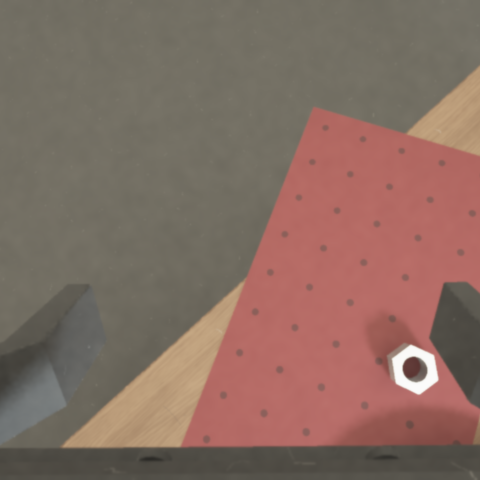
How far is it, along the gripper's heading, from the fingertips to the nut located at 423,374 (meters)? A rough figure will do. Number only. 0.15
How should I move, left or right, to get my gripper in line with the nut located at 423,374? right
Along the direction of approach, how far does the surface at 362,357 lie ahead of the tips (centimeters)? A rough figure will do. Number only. 17
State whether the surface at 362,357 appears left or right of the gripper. right
